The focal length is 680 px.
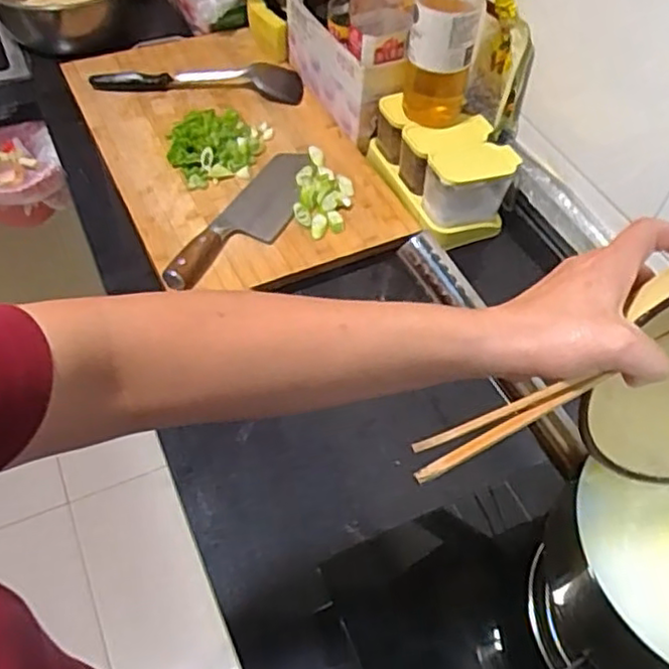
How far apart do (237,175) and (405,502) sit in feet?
1.589

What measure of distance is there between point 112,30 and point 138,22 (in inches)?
2.27

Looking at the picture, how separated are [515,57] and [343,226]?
29.5 cm

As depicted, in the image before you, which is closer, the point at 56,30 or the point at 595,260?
the point at 595,260

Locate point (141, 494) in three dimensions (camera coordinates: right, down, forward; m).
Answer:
(-0.396, 0.328, 1.387)

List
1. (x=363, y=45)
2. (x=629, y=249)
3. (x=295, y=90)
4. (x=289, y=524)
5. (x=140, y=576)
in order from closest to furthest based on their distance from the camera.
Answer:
(x=629, y=249)
(x=289, y=524)
(x=363, y=45)
(x=295, y=90)
(x=140, y=576)

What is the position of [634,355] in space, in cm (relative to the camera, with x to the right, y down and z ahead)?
(15.2, 1.0, 34.3)

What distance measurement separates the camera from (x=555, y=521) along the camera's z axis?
562 mm

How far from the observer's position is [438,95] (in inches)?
34.39

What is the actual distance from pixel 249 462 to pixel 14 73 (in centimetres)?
75.7

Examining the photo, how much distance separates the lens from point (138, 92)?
3.279 ft

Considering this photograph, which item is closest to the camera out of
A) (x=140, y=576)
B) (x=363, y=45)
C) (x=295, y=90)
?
(x=363, y=45)

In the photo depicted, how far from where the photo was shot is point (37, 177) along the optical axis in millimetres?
1009

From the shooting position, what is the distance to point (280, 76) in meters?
1.027

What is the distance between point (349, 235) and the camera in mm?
862

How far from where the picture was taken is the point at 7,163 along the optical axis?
1017mm

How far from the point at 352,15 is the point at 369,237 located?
308mm

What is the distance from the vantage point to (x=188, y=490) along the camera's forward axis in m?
0.678

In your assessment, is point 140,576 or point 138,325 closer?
point 138,325

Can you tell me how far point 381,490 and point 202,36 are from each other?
79.7 cm

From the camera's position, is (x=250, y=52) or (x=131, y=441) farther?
(x=131, y=441)

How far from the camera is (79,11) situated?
1.021 metres

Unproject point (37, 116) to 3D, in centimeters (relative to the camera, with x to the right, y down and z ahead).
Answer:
(-45.4, -33.4, 103.4)
